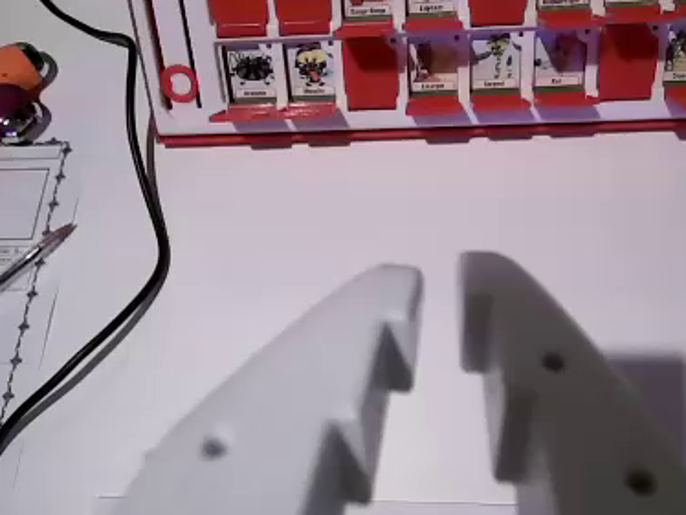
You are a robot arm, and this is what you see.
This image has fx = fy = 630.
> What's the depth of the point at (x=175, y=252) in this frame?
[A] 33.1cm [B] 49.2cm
A
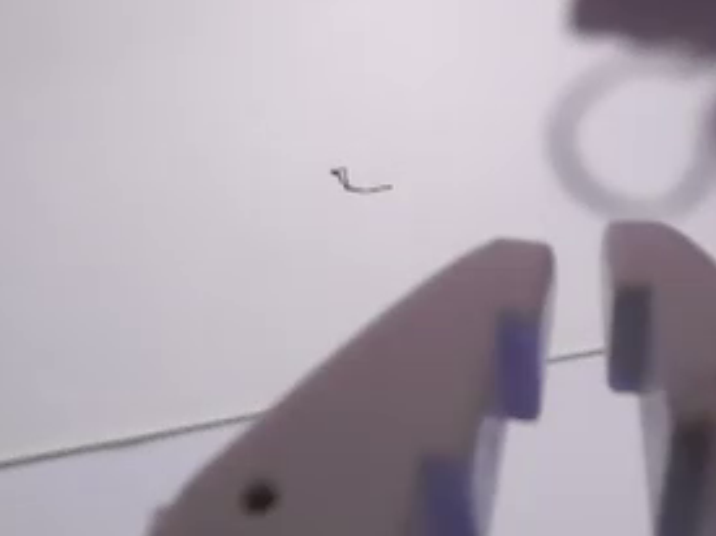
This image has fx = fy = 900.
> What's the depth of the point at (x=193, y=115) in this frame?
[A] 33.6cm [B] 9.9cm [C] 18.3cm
C
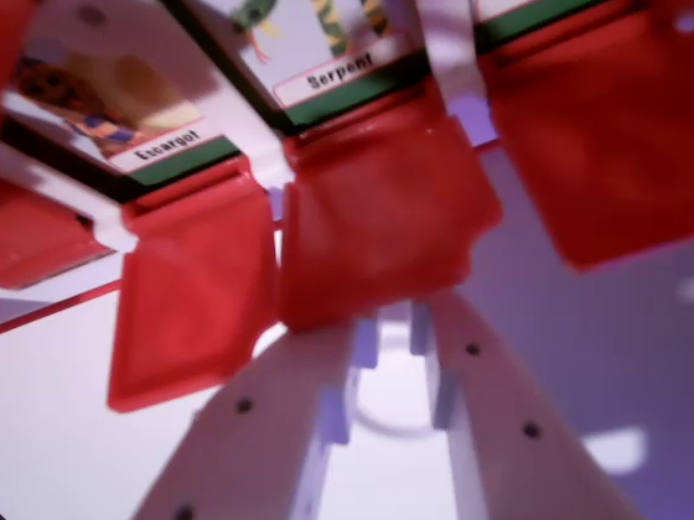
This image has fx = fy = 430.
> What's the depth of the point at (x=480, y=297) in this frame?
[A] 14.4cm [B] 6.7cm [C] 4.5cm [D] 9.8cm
D
